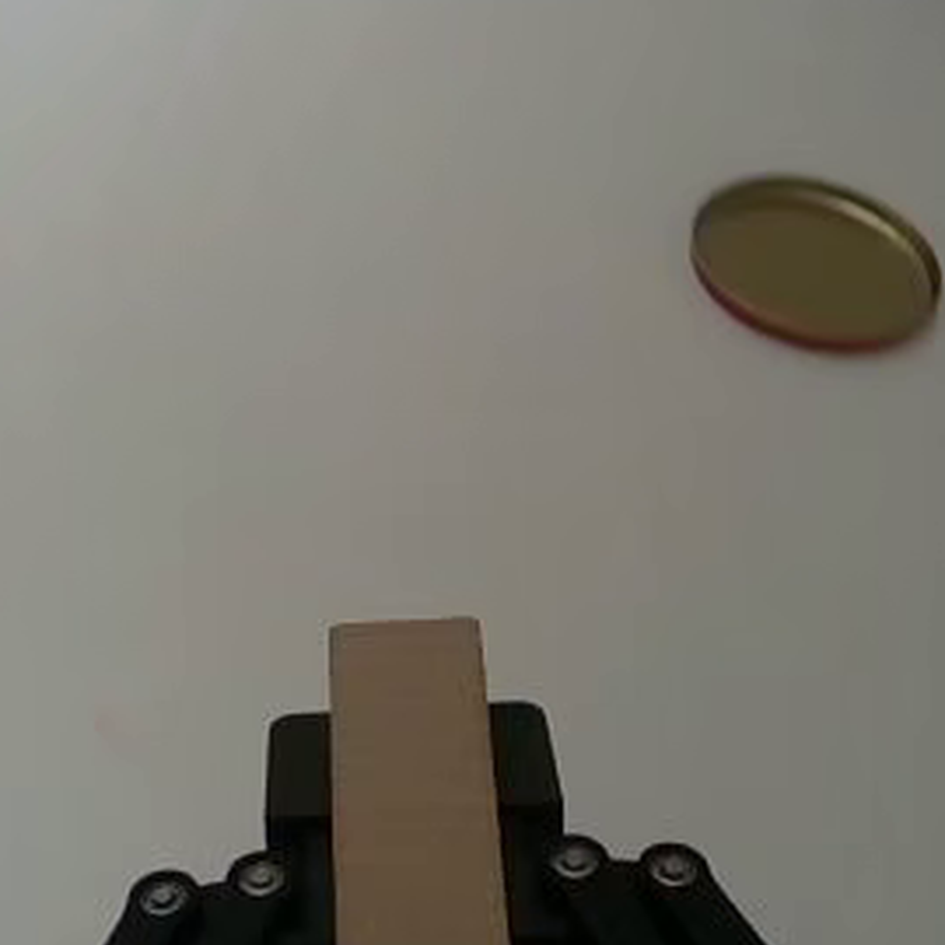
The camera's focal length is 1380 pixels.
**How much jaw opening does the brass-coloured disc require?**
2.7 in

